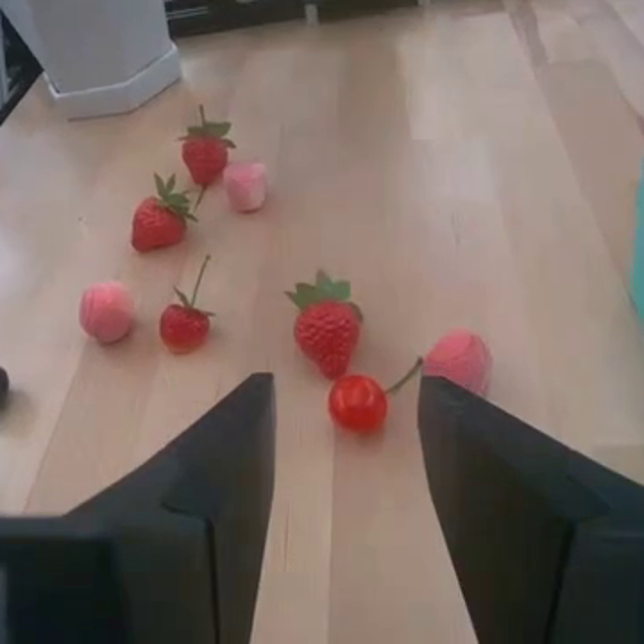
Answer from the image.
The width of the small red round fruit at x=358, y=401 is 2.4 cm.
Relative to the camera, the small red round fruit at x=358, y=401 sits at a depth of 24.6 cm.
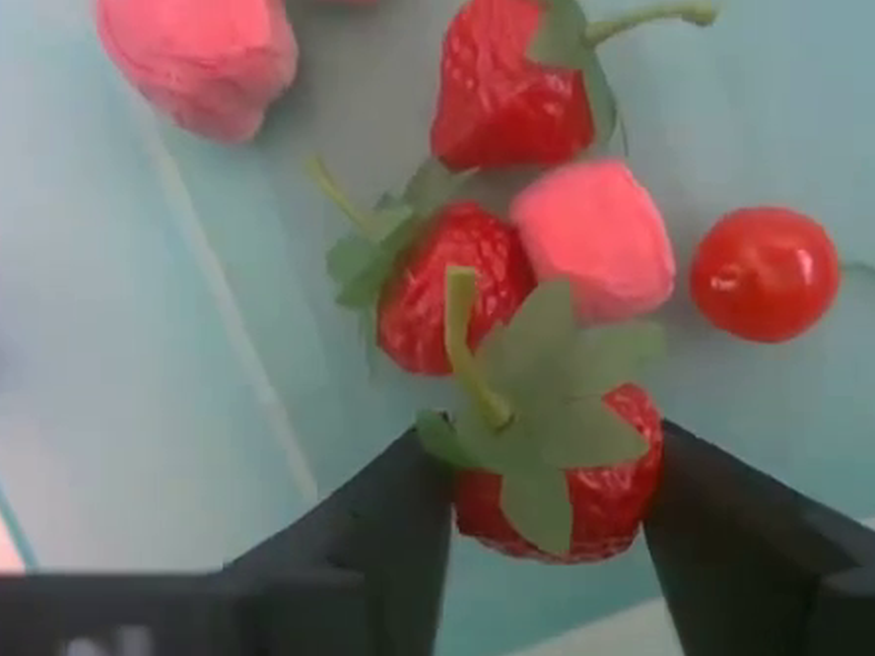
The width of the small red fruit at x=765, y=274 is 2.6 cm.
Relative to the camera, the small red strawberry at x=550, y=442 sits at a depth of 8.7 cm.
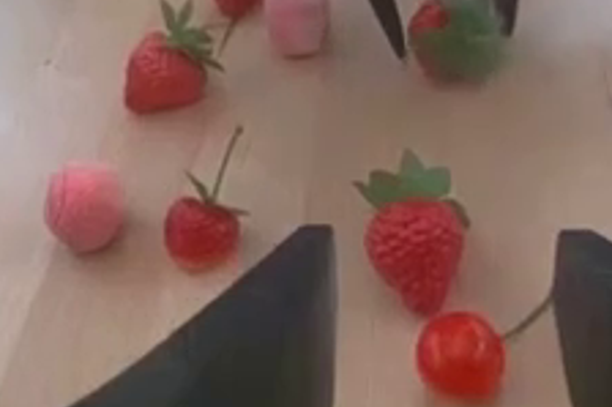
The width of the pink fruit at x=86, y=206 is 2.8 cm.
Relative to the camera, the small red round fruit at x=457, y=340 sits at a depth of 25.2 cm.
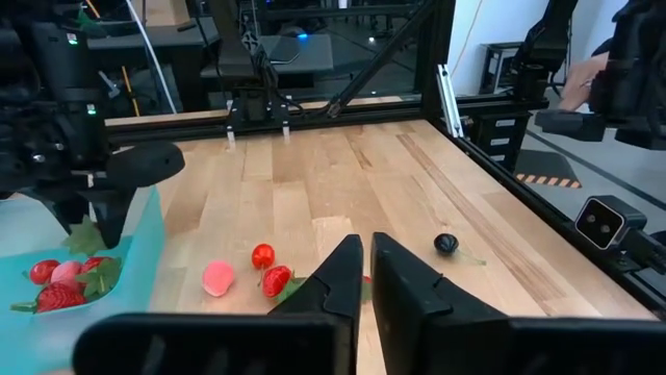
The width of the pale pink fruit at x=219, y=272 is 2.9 cm.
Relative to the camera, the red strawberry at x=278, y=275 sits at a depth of 30.7 cm.
